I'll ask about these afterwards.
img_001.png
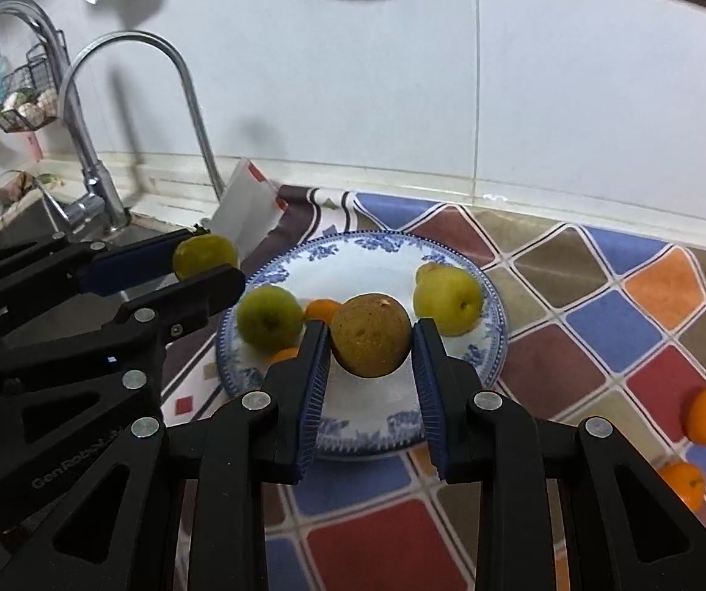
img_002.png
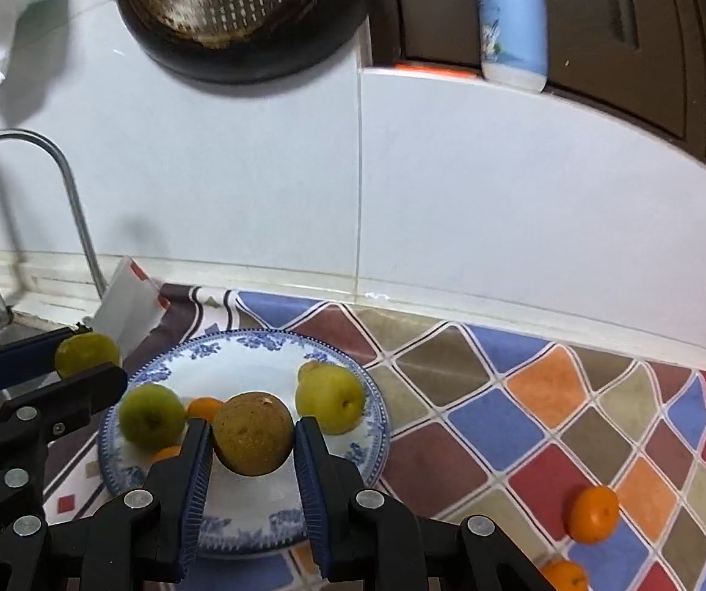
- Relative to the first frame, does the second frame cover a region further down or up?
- up
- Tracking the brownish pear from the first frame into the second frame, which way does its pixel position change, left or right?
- left
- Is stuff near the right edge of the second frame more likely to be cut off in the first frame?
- yes
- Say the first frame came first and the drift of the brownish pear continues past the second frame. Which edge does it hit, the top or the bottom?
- the bottom
